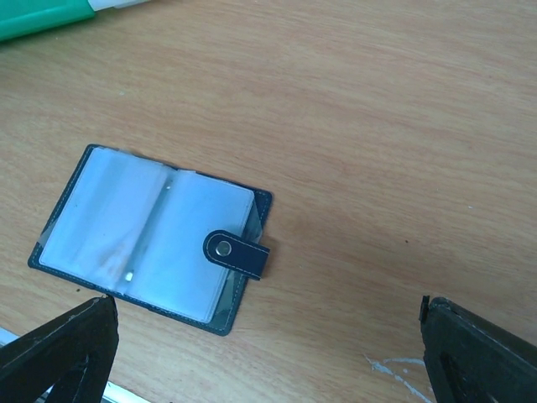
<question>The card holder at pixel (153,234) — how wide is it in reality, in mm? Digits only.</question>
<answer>99</answer>
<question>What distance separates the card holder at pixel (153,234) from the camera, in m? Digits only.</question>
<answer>0.233</answer>
